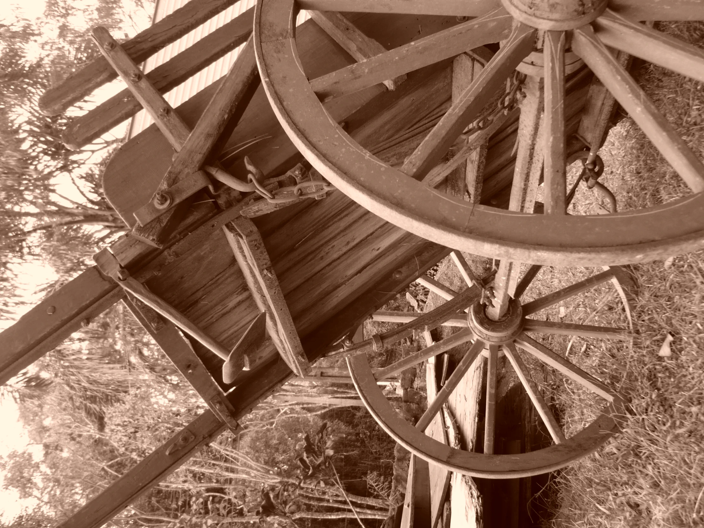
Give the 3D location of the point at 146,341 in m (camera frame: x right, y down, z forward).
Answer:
(-3.57, 1.35, 8.81)

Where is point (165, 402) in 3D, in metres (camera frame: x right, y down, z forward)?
(-3.23, 2.40, 8.78)

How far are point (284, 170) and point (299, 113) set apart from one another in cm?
81

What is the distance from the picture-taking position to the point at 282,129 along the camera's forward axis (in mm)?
2322

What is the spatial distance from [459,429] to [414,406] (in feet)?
8.25

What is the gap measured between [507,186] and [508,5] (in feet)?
6.21

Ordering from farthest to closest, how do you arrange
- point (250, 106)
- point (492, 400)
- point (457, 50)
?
point (492, 400), point (250, 106), point (457, 50)

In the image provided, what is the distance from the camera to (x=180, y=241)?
2.12 metres

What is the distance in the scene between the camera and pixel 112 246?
6.73 feet

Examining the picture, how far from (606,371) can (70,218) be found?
758 cm

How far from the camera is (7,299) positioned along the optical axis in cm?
713

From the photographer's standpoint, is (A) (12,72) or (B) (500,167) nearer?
(B) (500,167)

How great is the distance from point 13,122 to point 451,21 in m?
6.91

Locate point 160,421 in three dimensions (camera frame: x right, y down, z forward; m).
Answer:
(-3.16, 2.59, 8.35)

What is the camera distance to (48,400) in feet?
28.6

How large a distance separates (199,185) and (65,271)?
6.54 m

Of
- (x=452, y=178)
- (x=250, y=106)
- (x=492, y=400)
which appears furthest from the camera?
(x=492, y=400)

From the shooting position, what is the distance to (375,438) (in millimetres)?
8281

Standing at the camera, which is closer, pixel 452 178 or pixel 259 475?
pixel 452 178

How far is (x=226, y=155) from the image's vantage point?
2221mm

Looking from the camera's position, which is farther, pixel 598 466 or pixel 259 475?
pixel 259 475

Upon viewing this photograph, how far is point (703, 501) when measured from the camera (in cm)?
249

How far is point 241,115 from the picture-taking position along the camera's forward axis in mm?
2176
